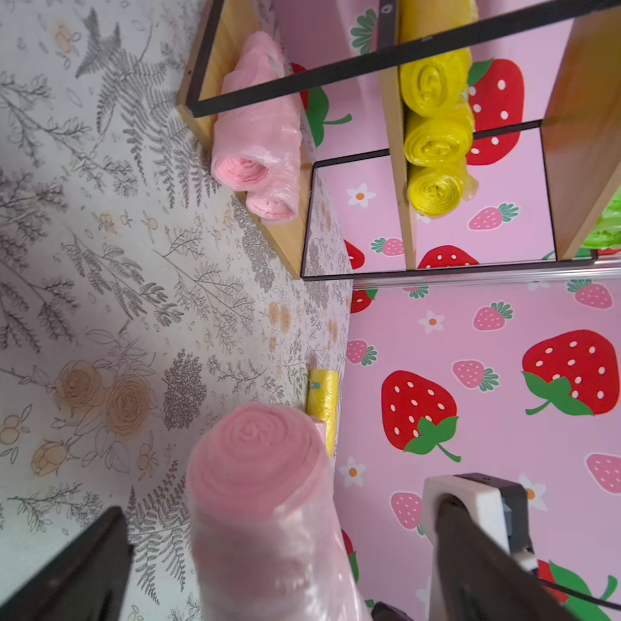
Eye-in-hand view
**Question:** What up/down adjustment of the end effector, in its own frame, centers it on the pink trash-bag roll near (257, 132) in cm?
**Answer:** In the end effector frame, the vertical misalignment between the approach axis and the pink trash-bag roll near (257, 132) is 9.0 centimeters up.

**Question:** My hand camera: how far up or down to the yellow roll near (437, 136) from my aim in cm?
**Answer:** In the gripper frame, the vertical correction needed to align with the yellow roll near (437, 136) is 8.7 centimeters up.

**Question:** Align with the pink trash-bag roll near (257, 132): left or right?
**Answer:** To reach the pink trash-bag roll near (257, 132), the hand has to go left.

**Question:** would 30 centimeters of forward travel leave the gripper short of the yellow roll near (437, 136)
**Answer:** no

